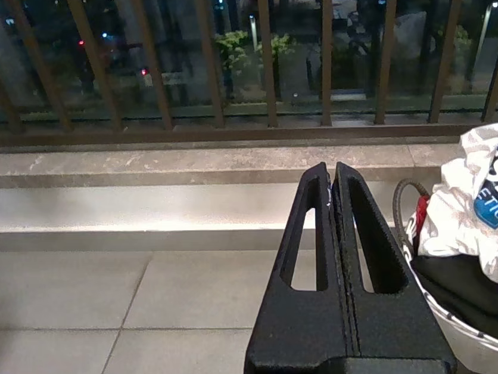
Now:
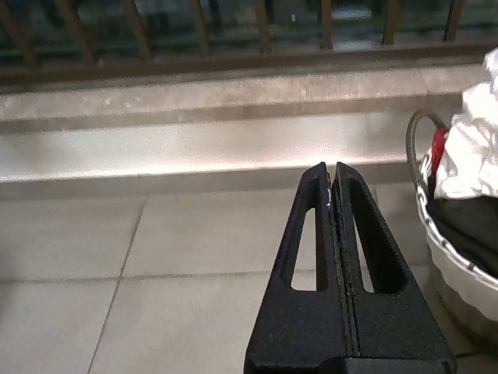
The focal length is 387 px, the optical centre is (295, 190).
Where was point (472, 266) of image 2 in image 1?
[450, 315]
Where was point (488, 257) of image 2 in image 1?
[465, 309]
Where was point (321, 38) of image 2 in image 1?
[321, 115]
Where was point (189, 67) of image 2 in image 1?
[204, 136]
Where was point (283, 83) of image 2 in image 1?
[287, 153]
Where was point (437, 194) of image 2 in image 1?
[420, 252]
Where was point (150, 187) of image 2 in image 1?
[157, 243]
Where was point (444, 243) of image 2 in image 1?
[426, 295]
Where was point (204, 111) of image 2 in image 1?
[215, 175]
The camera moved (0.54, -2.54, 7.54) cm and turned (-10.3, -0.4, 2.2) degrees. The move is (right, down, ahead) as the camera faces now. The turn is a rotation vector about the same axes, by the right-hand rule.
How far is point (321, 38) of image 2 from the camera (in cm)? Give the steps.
Same point in image 1: (321, 115)
Lens distortion: small
Corrected for the turn = (321, 115) rotated by (10.3, 0.4, -2.2) degrees = (321, 38)
Disparity in x = 321 - 321 = 0 px, too small to triangulate
Depth ≈ 80.9 cm
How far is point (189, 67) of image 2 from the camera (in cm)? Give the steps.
Same point in image 1: (204, 136)
Lens distortion: small
Corrected for the turn = (204, 136) rotated by (10.3, 0.4, -2.2) degrees = (200, 66)
Disparity in x = 200 - 189 = 11 px
Pixels from centre = 200 - 295 = -95 px
Depth = (focal length · move right - pixels from centre · move ahead) / disparity = (387 · 0.54 - (-95) · 7.54) / 11 = (208.98 - (-716.3)) / 11 = 925.28 / 11 = 84.1 cm
